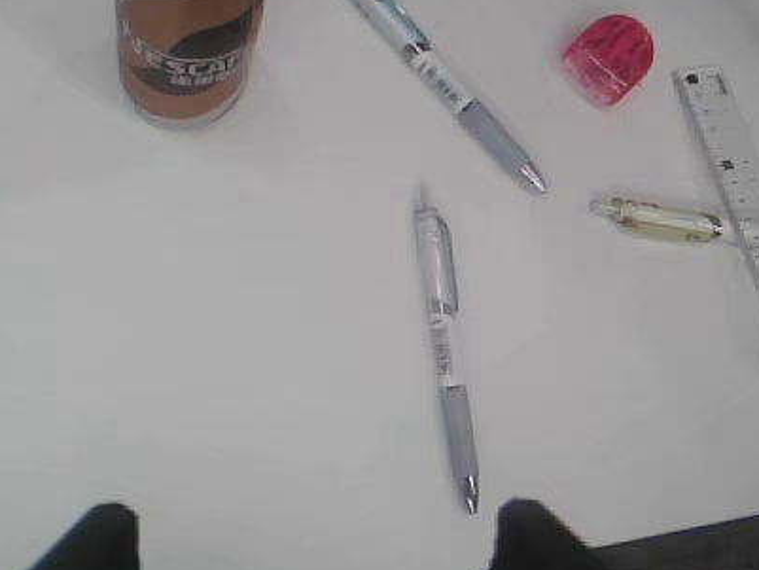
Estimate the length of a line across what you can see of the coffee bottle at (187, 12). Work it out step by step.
Real size: about 5.3 cm
Edge pixels: (118, 12), (260, 12)
Size in pixels = 260 - 118 = 142 px
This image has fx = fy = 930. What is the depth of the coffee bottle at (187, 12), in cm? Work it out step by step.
Distance = focal length * real size / size in pixels = 930 * 5.3 / 142 = 34.7 cm
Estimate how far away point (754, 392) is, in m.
0.45
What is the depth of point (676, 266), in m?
0.45
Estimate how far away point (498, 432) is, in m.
0.42
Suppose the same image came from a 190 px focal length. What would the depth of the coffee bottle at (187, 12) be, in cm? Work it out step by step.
Distance = focal length * real size / size in pixels = 190 * 5.3 / 142 = 7.1 cm
